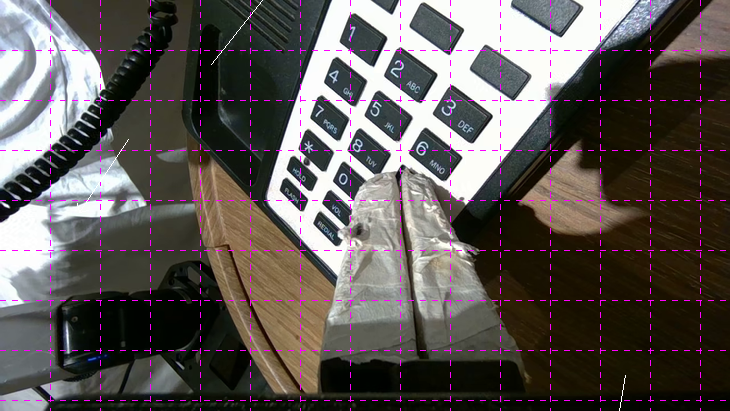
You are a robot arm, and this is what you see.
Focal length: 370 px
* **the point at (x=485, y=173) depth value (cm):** 11
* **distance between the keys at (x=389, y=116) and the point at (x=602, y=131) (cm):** 7
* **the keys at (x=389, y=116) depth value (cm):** 12
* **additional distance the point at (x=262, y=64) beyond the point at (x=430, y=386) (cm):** 9
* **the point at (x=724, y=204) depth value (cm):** 11
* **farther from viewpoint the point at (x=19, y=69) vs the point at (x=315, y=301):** point at (x=19, y=69)
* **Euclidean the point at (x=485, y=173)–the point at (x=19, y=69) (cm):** 50
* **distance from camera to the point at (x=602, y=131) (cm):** 12
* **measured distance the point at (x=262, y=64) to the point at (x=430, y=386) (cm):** 14
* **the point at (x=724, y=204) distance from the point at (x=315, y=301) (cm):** 17
